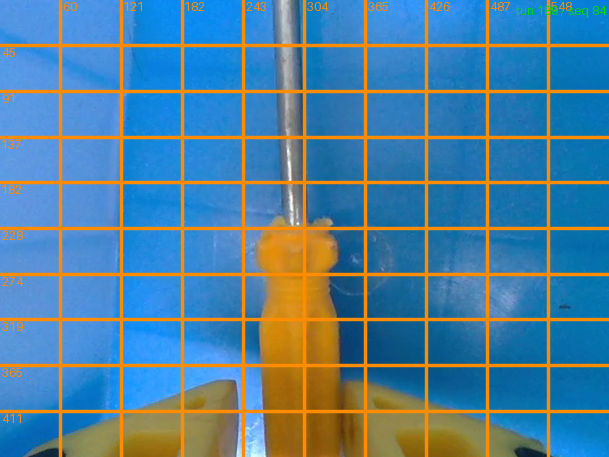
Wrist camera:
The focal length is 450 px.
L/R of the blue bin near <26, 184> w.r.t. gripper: left
